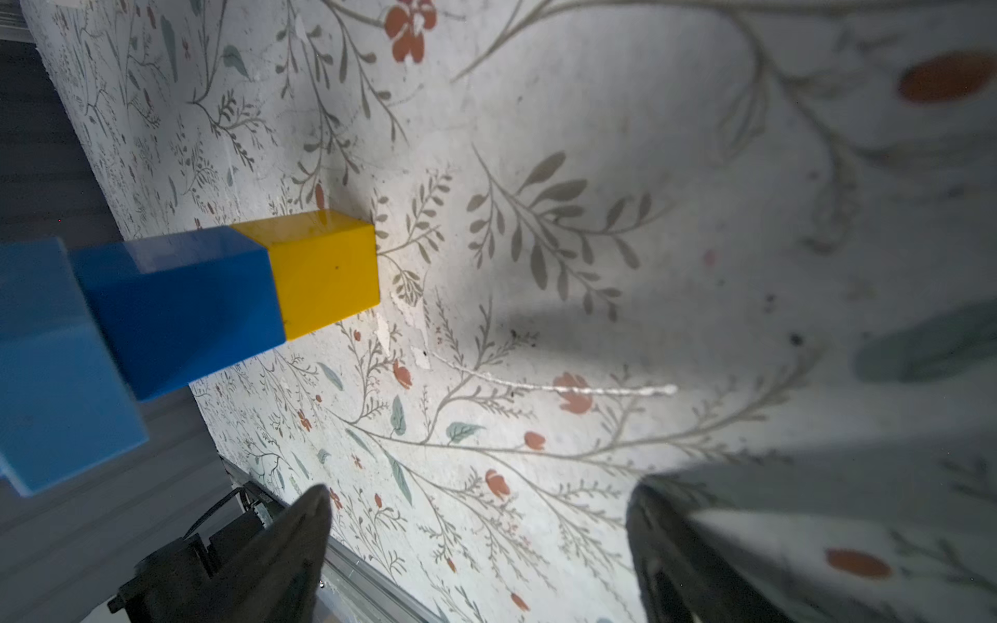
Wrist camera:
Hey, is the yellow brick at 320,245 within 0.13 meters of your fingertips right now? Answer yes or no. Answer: yes
